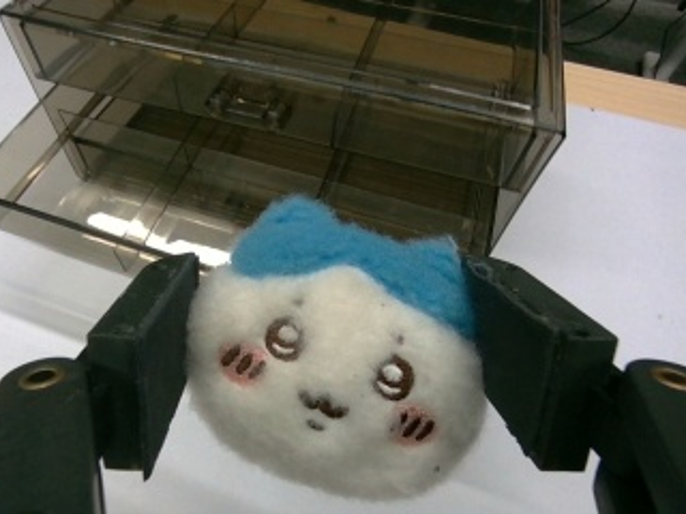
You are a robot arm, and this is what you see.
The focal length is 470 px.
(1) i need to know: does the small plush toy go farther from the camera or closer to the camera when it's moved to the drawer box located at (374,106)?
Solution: farther
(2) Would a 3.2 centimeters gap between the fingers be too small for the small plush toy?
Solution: Yep
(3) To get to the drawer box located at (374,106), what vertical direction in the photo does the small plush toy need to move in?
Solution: up
